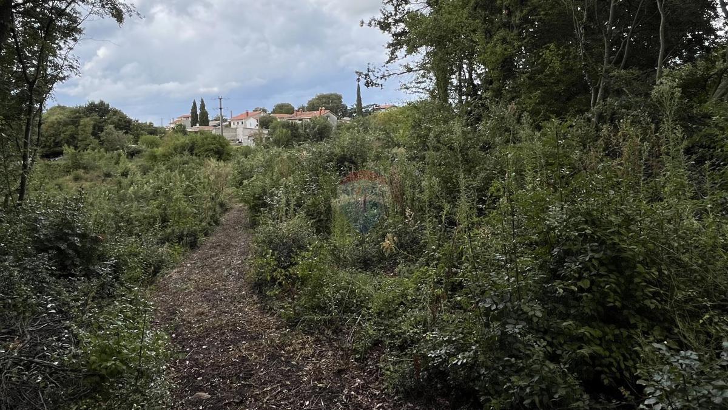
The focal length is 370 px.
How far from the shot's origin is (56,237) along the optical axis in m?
4.14

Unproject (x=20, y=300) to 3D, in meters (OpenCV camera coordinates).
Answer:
(-2.45, 0.68, 2.66)

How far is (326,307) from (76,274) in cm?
264

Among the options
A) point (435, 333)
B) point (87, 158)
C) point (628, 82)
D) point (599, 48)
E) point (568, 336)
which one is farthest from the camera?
point (87, 158)

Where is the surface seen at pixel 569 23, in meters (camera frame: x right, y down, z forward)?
(5.13, -4.51, 9.24)

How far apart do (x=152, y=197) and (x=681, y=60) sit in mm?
12808

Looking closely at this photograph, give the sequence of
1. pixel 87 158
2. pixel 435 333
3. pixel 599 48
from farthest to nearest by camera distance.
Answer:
pixel 87 158
pixel 599 48
pixel 435 333

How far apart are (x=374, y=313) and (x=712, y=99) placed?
5.20 m

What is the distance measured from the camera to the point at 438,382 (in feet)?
7.80

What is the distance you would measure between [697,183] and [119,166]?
16353 millimetres

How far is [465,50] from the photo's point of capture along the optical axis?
380 inches

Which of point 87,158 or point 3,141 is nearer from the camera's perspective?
point 3,141

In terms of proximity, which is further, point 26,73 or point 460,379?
point 26,73

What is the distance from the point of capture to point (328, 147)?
9.71 m

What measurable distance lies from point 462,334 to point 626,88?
586cm

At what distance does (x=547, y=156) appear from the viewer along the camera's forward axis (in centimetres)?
310

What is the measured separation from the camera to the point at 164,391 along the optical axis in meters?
2.23

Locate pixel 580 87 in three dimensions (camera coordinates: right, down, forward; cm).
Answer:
(533, -289, 912)

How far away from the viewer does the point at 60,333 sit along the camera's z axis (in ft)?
8.09

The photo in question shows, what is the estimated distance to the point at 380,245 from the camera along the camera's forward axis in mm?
4543

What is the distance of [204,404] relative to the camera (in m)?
2.54

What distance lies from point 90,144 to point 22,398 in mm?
20624

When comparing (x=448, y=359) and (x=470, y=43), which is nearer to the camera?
(x=448, y=359)
